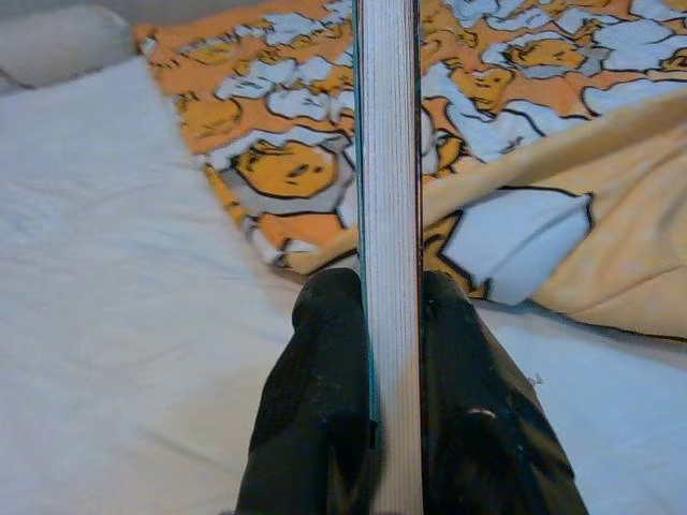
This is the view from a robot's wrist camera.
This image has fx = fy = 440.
Query: Let me know how far beyond the surface at (210,398) the surface at (522,62) sits along the viewing direction.
Result: 0.342 metres, approximately.
Query: Depth estimate for the surface at (464,344), please.
Result: Depth: 0.065 metres.
Query: Estimate the camera's range to the surface at (411,307).
Result: 0.071 metres from the camera.
Query: Please estimate how far the surface at (580,443) lies from the surface at (258,162).
Result: About 0.408 metres apart.
